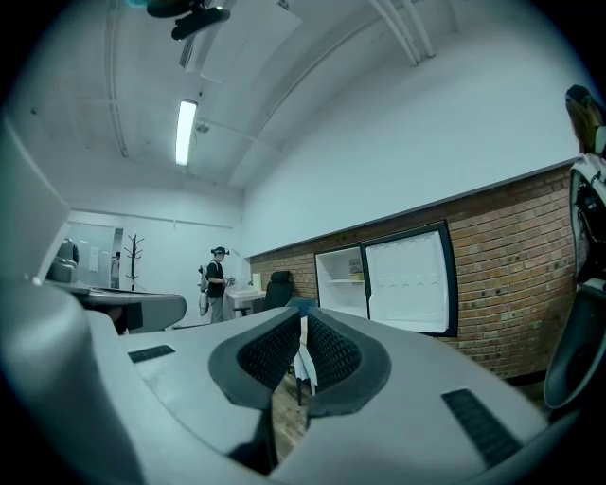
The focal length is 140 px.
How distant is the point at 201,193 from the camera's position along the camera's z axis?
2.799 m

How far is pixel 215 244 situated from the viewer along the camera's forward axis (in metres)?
2.862

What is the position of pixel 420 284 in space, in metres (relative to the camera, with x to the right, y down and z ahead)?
(0.510, 0.198, 0.506)

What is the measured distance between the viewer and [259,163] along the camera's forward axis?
2704mm

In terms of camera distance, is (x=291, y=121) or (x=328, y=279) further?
(x=291, y=121)

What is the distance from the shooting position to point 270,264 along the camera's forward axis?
2471 millimetres

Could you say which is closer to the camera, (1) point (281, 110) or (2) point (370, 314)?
(2) point (370, 314)

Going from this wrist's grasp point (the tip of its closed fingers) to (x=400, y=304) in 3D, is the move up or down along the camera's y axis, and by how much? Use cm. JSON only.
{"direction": "down", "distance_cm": 25.6}

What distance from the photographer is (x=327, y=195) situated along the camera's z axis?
4.735ft

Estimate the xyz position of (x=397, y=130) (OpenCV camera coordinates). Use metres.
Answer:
(0.783, -0.915, 0.899)

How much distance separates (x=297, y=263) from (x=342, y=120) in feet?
6.110

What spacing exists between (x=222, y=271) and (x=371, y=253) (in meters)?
2.442

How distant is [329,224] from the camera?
4.610 ft

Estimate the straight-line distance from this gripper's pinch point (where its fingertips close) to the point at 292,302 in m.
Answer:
1.517

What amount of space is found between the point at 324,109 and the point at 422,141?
4.709 ft

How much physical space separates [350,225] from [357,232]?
5.39 inches

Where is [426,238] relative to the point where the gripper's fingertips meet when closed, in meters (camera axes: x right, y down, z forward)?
(0.529, -0.057, 0.393)

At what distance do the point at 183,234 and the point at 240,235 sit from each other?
1.299 metres

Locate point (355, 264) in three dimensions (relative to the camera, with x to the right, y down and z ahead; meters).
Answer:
(0.397, 0.197, 1.054)

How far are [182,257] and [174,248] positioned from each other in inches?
9.09

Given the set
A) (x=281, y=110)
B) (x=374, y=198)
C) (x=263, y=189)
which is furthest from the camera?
(x=263, y=189)

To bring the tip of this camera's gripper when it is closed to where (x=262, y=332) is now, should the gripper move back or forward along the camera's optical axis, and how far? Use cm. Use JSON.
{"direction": "back", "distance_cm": 3.8}

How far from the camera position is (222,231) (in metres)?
3.020

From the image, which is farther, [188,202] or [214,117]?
[188,202]

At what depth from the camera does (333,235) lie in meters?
1.515

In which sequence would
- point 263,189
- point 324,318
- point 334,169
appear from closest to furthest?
point 324,318, point 334,169, point 263,189

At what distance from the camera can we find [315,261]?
3.536 feet
